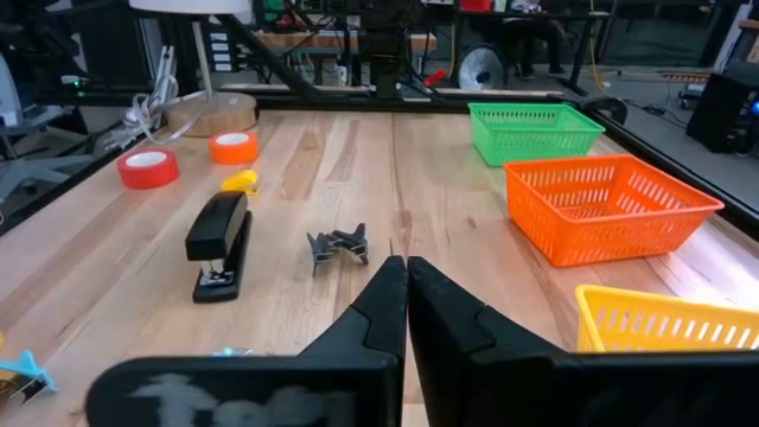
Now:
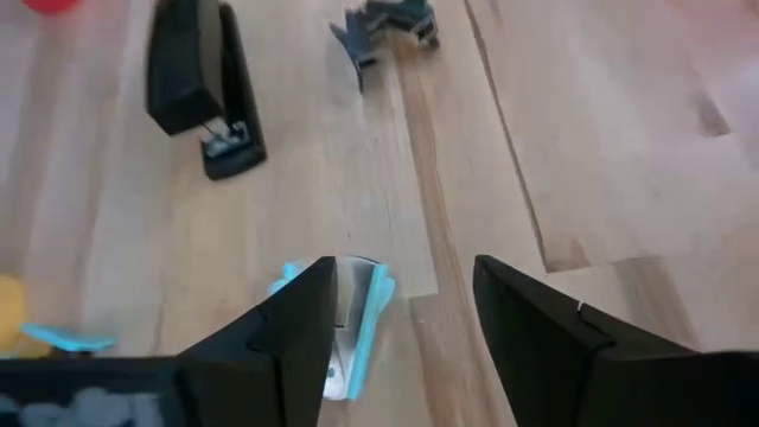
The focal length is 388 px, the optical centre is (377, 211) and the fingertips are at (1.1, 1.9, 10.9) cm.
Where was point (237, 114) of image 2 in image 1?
[231, 267]
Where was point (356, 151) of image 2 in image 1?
[298, 305]
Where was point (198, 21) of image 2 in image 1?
[234, 210]
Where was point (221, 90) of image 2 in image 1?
[230, 247]
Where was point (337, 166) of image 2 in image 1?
[282, 311]
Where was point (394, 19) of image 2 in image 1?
[345, 243]
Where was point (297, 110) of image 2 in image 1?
[268, 276]
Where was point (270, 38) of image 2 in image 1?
[269, 235]
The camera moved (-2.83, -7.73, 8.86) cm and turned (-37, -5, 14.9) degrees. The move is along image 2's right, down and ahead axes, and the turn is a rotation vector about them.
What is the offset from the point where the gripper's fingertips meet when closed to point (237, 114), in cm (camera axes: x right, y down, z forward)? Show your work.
In image 1: (231, 267)
Lens distortion: small
Without the rotation = (231, 267) rotated by (37, 5, -14.9) degrees = (243, 40)
Parallax in y = 40 − 114 = -74 px
Pixels from centre = 40 − 211 = -171 px
Depth = (focal length × move down − pixels from centre × move ahead) ÷ parallax = (388 × (-7.73) − (-171) × 8.86) ÷ (-74) = (-2999.24 − (-1515.06)) ÷ (-74) = -1484.18 ÷ (-74) = 20.1 cm
Right of the camera = (x − centre x) × depth ÷ focal length = (237 − 377) × 20.1 ÷ 388 = -7.3 cm
Down from the camera = (y − centre y) × depth ÷ focal length = (114 − 211) × 20.1 ÷ 388 = -5.0 cm
From the fingertips = (right, down, depth) − fingertips = (-7.3, -5.0, 20.1) − (1.1, 1.9, 10.9) = (-8.4, -6.9, 9.2) cm
Between the fingers? no
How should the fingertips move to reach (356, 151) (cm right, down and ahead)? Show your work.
In image 1: (298, 305)
Lens distortion: small
Without the rotation = (298, 305) rotated by (37, 5, -14.9) degrees = (324, 61)
Parallax in y = 61 − 151 = -90 px
Pixels from centre = 61 − 211 = -150 px
Depth = (focal length × move down − pixels from centre × move ahead) ÷ parallax = (388 × (-7.73) − (-150) × 8.86) ÷ (-90) = (-2999.24 − (-1329)) ÷ (-90) = -1670.24 ÷ (-90) = 18.6 cm
Right of the camera = (x − centre x) × depth ÷ focal length = (356 − 377) × 18.6 ÷ 388 = -1.0 cm
Down from the camera = (y − centre y) × depth ÷ focal length = (151 − 211) × 18.6 ÷ 388 = -2.9 cm
From the fingertips = (right, down, depth) − fingertips = (-1.0, -2.9, 18.6) − (1.1, 1.9, 10.9) = (-2.1, -4.8, 7.7) cm
Between the fingers? no
